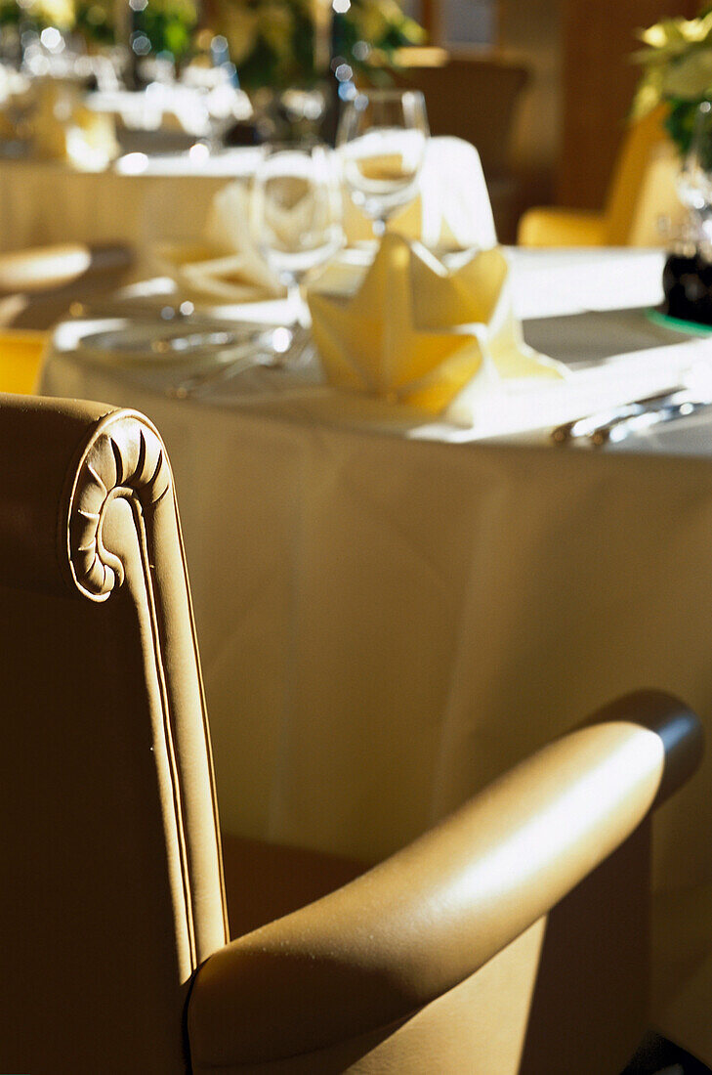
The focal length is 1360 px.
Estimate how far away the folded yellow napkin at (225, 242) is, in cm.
173.5
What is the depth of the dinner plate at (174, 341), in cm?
148.2
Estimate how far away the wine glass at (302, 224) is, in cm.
143.3
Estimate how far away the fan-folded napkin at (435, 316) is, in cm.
126.3
